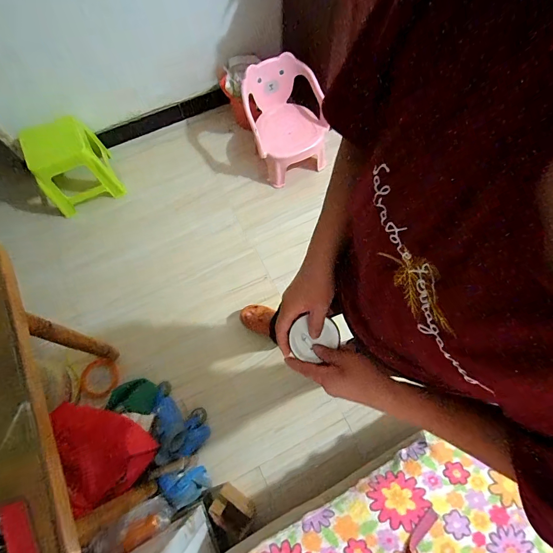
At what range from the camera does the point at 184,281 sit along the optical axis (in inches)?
56.11

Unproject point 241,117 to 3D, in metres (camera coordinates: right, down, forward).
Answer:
(-0.180, -0.824, 1.739)

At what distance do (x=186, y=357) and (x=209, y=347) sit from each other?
96 mm

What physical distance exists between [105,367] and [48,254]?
58.8 centimetres

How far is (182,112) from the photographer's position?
5.833 ft

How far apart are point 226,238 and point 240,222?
0.322ft

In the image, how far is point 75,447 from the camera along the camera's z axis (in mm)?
994

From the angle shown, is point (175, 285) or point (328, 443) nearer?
point (328, 443)

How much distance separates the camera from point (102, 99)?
5.056 feet

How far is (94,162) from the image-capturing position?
1.437 m

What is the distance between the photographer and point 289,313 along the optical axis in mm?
448

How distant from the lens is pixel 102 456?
1002mm

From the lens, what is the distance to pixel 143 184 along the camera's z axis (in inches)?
63.13

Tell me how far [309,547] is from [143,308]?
39.06 inches

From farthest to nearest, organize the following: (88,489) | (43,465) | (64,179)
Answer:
(64,179) > (88,489) > (43,465)

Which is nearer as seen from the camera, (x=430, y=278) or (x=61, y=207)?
(x=430, y=278)

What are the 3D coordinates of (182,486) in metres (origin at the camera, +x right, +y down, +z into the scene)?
(-0.306, 0.684, 1.092)

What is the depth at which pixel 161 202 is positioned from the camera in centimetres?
158.9

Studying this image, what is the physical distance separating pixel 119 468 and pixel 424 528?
2.764 feet

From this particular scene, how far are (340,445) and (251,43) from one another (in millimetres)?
1794

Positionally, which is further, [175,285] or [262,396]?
[175,285]

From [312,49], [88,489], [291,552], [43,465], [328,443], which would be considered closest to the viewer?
[43,465]

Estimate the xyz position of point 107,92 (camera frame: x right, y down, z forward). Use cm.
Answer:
(-77.7, -84.6, 154.2)
